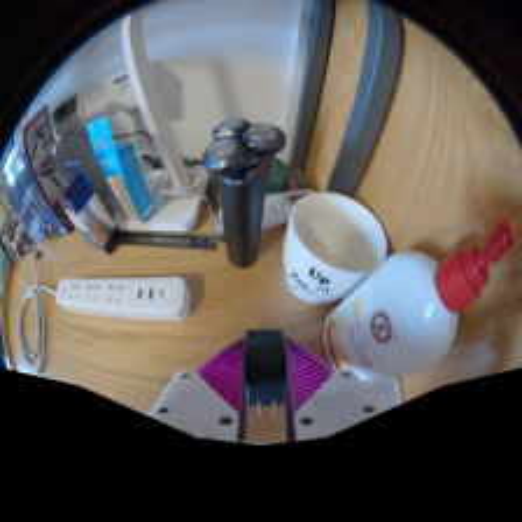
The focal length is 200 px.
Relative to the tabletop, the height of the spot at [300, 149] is 4 centimeters.
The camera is 21 centimeters above the tabletop.
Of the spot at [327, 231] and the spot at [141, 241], the spot at [327, 231] is higher.
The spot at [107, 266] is 0 centimeters above the tabletop.
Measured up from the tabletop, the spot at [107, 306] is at 3 centimeters.
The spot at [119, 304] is 3 centimeters above the tabletop.
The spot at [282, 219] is 2 centimeters above the tabletop.
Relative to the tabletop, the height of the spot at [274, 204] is 3 centimeters.
